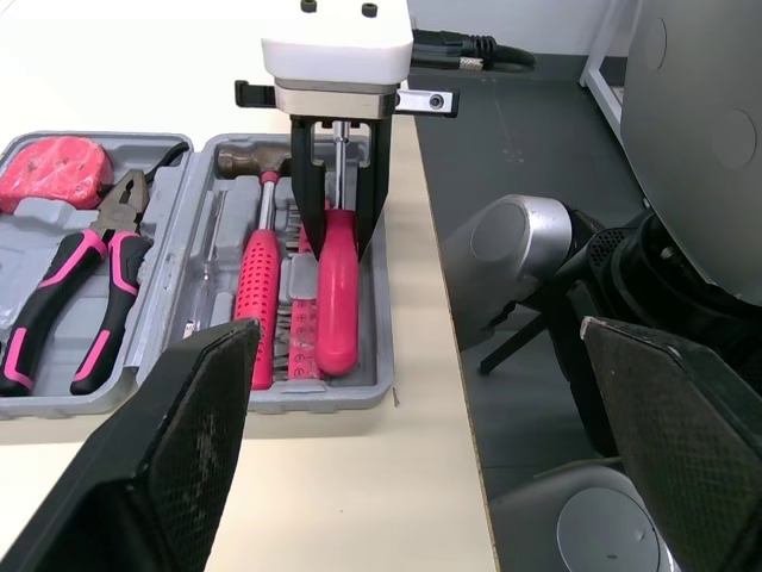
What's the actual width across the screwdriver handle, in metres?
0.02 m.

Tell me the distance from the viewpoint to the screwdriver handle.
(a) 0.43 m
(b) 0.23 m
b

